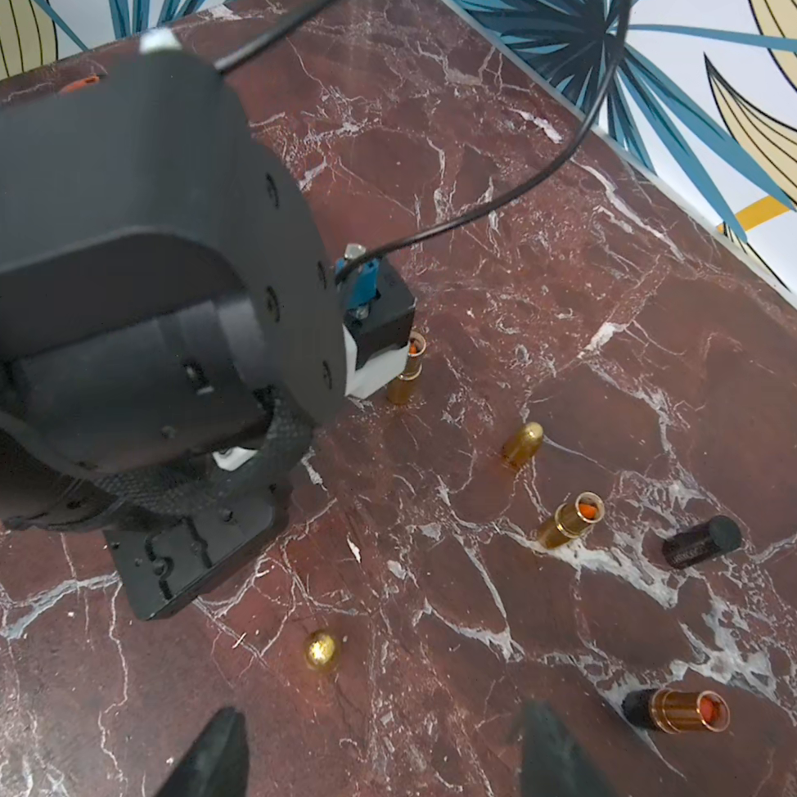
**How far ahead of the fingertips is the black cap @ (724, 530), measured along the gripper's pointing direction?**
approx. 8 inches

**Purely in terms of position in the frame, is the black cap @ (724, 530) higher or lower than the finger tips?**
higher

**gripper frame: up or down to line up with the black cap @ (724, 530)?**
down

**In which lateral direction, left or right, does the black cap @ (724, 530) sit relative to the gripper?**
right

